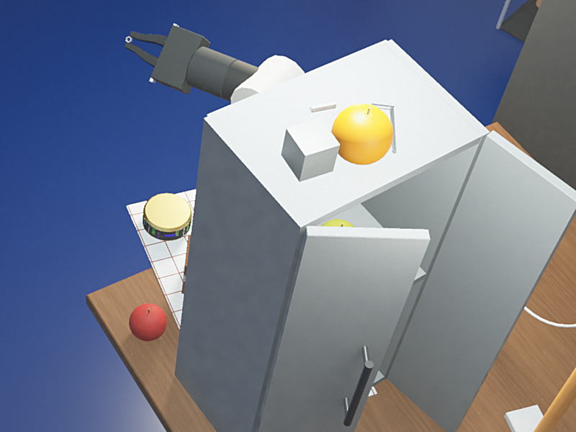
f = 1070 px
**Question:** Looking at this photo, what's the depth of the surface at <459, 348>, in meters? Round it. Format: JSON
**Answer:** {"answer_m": 1.5}

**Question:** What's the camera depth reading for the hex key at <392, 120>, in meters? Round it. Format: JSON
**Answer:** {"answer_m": 1.3}

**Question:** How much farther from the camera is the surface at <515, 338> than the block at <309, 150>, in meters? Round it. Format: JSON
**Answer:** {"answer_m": 0.7}

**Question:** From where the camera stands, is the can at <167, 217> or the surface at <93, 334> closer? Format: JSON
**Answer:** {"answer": "can at <167, 217>"}

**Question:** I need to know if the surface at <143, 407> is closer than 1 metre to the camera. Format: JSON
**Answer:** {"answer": false}

